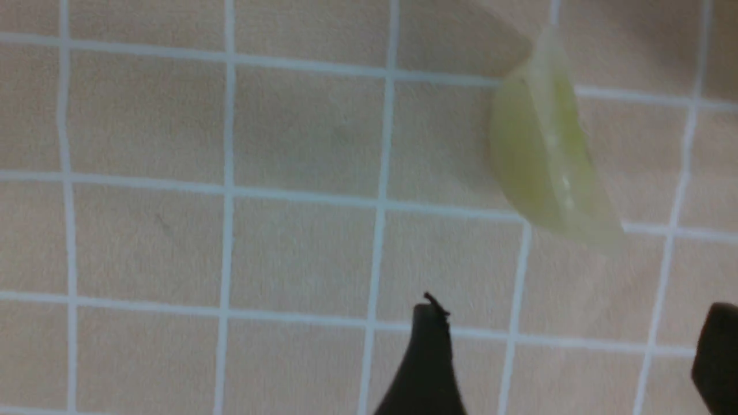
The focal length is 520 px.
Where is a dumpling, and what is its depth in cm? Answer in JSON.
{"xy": [548, 161], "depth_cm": 17.0}
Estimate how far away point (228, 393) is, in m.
0.18
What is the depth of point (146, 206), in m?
0.17
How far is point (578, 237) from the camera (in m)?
0.17
